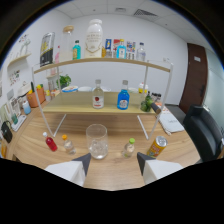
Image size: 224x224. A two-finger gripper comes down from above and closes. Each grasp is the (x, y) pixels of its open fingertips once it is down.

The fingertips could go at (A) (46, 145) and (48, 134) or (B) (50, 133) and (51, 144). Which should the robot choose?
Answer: A

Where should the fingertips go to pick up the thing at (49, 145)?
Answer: [[41, 142], [54, 137]]

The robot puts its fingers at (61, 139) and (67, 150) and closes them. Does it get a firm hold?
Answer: Yes

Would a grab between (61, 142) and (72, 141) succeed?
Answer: Yes

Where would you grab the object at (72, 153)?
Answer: [[59, 142], [75, 143]]

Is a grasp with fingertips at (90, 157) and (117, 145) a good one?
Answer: No

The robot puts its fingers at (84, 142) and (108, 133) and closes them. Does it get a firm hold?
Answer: Yes

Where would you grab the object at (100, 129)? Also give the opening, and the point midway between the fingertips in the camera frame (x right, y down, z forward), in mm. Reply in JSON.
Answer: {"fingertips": [[83, 138], [109, 135]], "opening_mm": 83, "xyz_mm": [-47, 77, 260]}

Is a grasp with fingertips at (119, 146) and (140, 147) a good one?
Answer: Yes

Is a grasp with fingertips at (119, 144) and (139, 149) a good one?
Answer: Yes

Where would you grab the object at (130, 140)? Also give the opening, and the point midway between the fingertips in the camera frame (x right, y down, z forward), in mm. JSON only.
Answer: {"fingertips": [[120, 146], [138, 146]], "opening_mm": 65, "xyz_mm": [61, 117, 279]}

